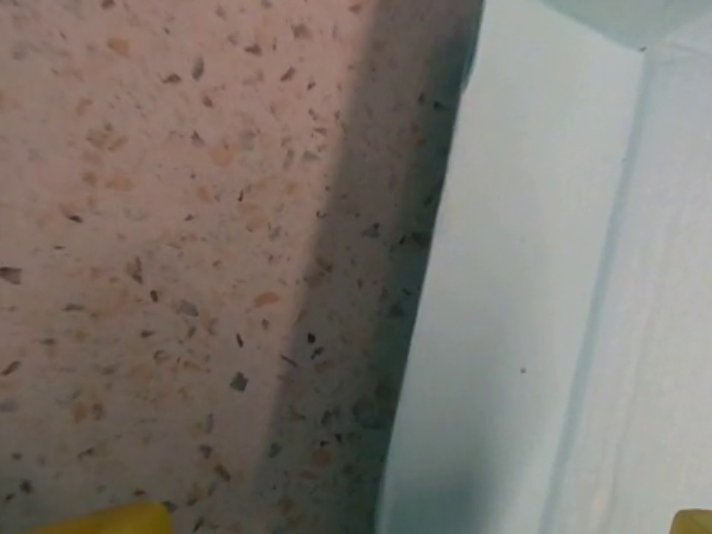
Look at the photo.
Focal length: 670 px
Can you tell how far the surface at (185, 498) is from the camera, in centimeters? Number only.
11.6
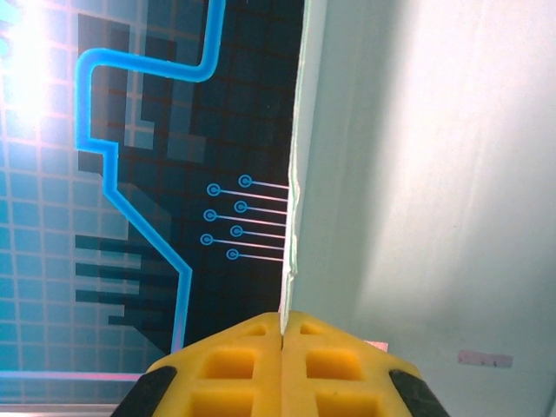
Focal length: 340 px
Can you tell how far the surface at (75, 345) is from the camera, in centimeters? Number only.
50.8
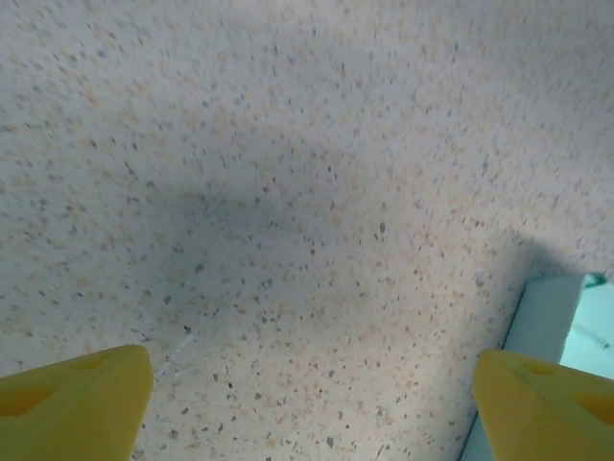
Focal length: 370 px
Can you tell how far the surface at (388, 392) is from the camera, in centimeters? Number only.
17.8
